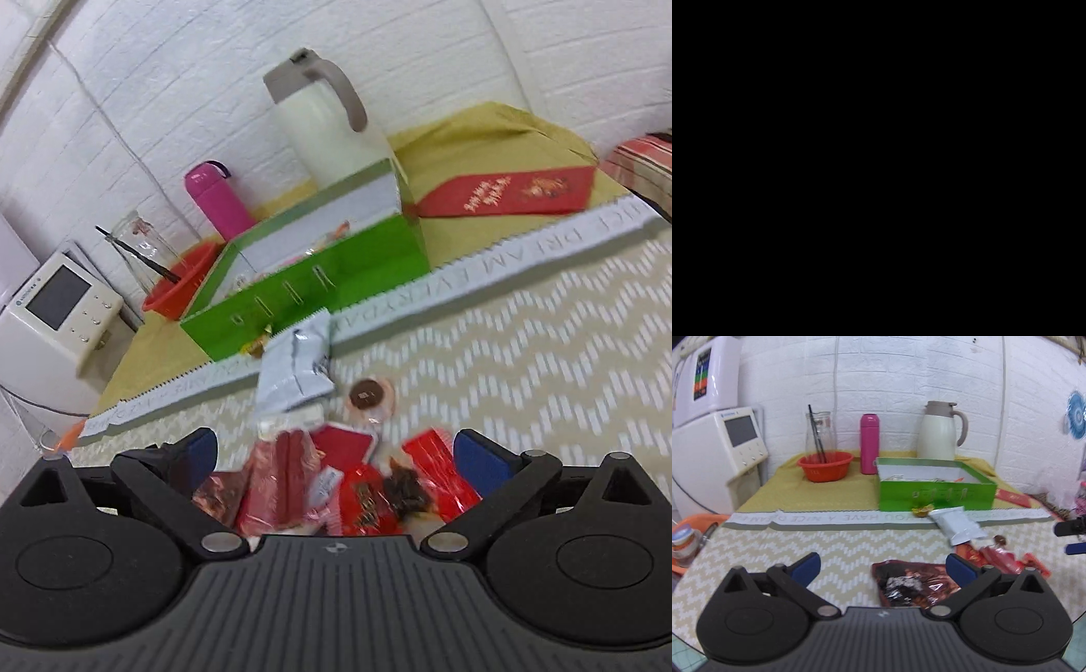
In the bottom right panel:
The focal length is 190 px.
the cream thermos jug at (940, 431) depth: 544 mm.
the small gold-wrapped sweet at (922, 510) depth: 379 mm.
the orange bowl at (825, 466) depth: 493 mm.
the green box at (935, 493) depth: 387 mm.
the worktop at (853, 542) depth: 307 mm.
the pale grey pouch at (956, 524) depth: 317 mm.
